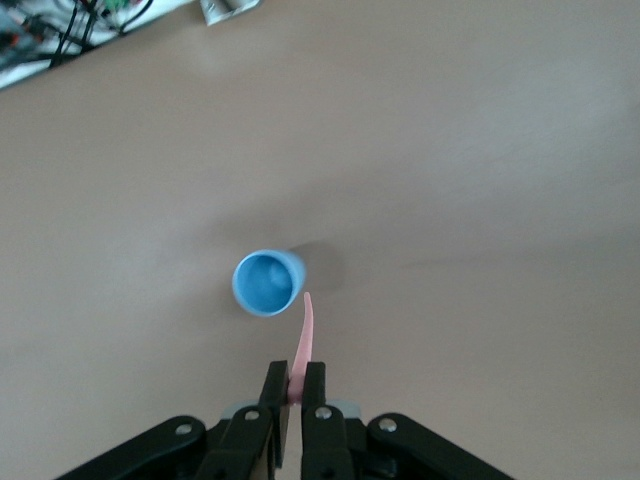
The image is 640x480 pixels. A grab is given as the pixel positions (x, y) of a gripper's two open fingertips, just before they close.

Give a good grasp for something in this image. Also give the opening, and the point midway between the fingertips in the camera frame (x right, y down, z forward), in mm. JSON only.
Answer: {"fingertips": [[253, 249], [289, 309]], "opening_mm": 90, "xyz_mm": [-66, 49, 499]}

